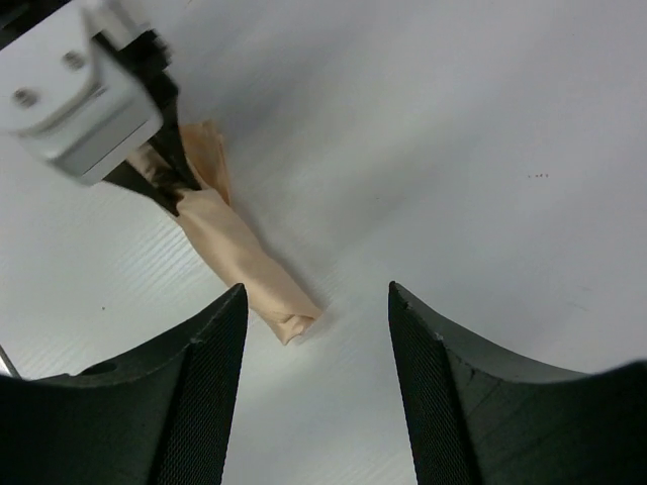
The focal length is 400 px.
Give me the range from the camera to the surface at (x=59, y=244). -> 33.2 cm
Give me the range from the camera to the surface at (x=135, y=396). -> 6.0 cm
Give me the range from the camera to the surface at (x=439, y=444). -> 8.7 cm
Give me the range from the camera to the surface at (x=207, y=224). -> 29.0 cm
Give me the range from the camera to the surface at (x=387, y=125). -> 29.9 cm
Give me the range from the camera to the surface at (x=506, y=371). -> 7.7 cm
